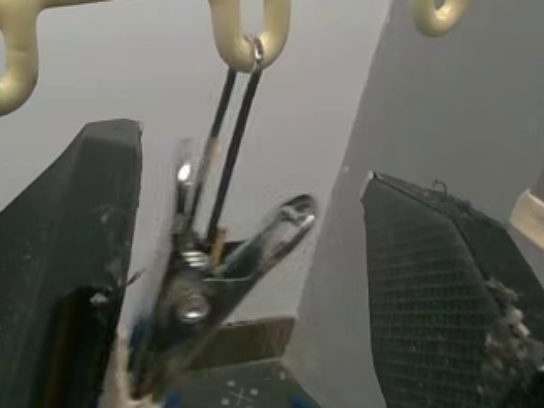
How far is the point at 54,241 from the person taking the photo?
68 millimetres

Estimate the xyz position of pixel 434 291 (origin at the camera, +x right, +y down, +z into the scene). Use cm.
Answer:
(1.9, 1.0, 8.3)

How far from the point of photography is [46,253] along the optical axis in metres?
0.07

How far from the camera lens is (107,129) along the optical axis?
9.5 cm

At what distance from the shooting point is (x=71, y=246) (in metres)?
0.07

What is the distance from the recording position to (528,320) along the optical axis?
0.07m

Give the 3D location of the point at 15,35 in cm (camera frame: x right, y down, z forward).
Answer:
(-4.3, -2.8, 10.4)

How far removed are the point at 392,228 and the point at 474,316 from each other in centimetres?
2.6

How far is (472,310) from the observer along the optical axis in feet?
0.25

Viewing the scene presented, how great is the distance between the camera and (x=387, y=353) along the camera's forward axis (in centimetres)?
9.1

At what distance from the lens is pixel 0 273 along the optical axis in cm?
6.6

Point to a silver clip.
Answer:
(206, 278)
